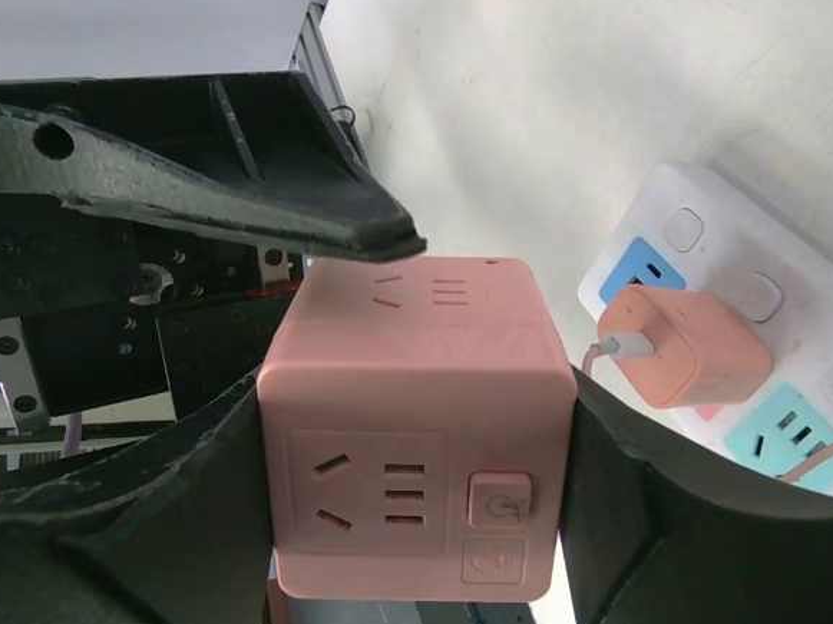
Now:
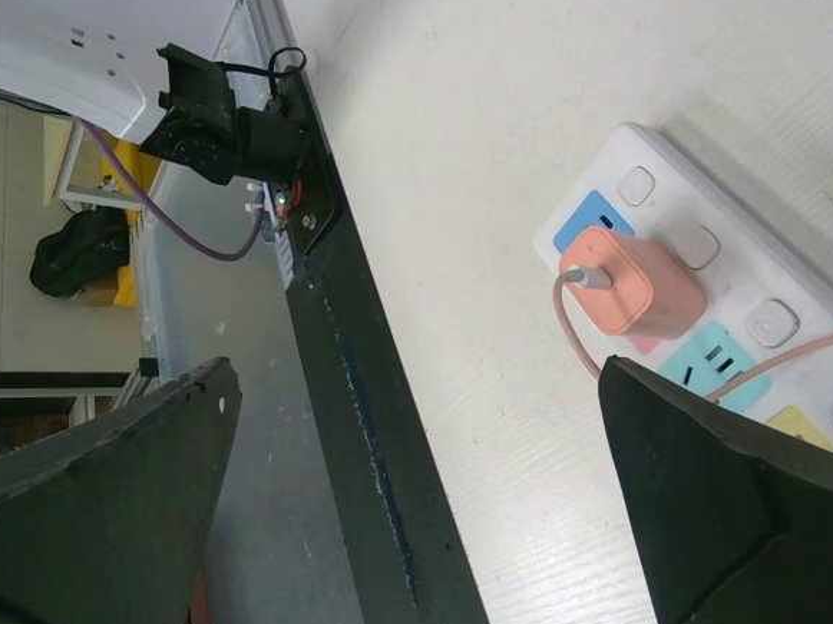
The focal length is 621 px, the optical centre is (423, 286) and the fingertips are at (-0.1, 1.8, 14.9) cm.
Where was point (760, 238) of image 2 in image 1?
out of view
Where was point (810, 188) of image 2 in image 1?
out of view
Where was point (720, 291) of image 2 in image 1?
[788, 348]
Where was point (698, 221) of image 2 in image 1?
[756, 268]
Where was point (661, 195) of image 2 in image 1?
[711, 240]
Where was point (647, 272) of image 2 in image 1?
[693, 334]
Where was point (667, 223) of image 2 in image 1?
[720, 271]
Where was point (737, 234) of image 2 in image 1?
[803, 280]
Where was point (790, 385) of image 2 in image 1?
out of view
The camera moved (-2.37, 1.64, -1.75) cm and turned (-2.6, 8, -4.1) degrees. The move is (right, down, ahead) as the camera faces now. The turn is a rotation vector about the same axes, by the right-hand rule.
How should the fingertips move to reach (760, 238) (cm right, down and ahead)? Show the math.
Same point in image 1: out of view, so can't triangulate
Depth by eye ≈ 22.9 cm
Right of the camera = (x − centre x) × depth ÷ focal length = (760 − 423) × 22.9 ÷ 621 = 12.4 cm
Down from the camera = (y − centre y) × depth ÷ focal length = (238 − 286) × 22.9 ÷ 621 = -1.8 cm
From the fingertips = (right, down, depth) − fingertips = (12.4, -1.8, 22.9) − (-0.1, 1.8, 14.9) = (12.5, -3.6, 8.0) cm
Would the fingertips close on that exact spot? no
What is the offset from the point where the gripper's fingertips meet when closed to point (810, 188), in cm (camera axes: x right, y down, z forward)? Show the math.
Same point in image 1: out of view, so can't triangulate
Depth by eye ≈ 24.2 cm
Right of the camera = (x − centre x) × depth ÷ focal length = (810 − 423) × 24.2 ÷ 621 = 15.1 cm
Down from the camera = (y − centre y) × depth ÷ focal length = (188 − 286) × 24.2 ÷ 621 = -3.8 cm
From the fingertips = (right, down, depth) − fingertips = (15.1, -3.8, 24.2) − (-0.1, 1.8, 14.9) = (15.2, -5.6, 9.3) cm
Would the fingertips close on that exact spot? no
